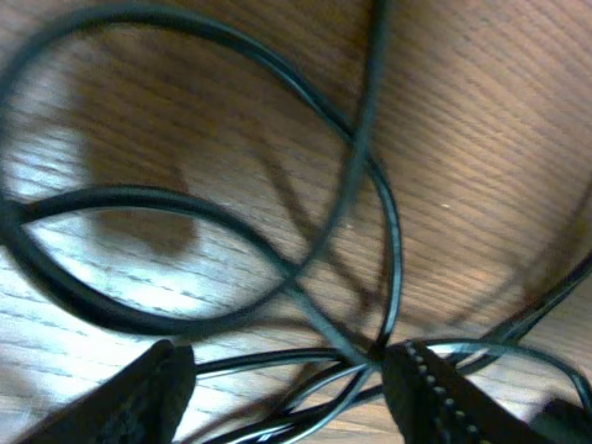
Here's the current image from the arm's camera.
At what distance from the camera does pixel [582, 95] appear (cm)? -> Depth: 14.1 centimetres.
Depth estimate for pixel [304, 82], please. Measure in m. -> Maybe 0.109 metres.
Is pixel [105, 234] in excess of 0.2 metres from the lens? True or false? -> False.
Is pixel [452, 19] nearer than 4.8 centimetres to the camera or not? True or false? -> False.
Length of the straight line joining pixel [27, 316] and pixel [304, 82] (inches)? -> My estimate is 3.9 inches.
